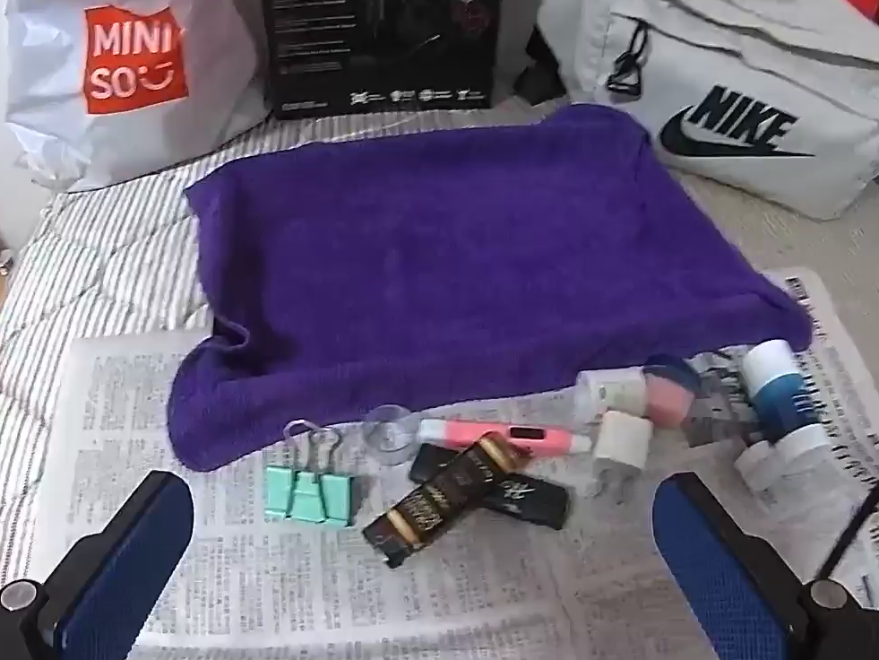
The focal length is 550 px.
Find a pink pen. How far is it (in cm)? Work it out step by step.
Position in the image: (545, 442)
Edge pixels: (418, 430), (591, 445)
Apparent span = √((591 − 418)² + (445 − 430)²) = 174 px
True span ≈ 8.9 cm
Depth = focal length × true span ÷ apparent span = 550 × 8.9 ÷ 174 = 28.1 cm
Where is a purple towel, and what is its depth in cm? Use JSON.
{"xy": [460, 264], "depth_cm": 36.0}
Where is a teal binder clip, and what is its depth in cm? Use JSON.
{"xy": [300, 490], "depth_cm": 24.8}
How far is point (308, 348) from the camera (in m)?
0.32
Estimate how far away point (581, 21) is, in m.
0.41
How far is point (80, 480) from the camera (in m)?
0.25
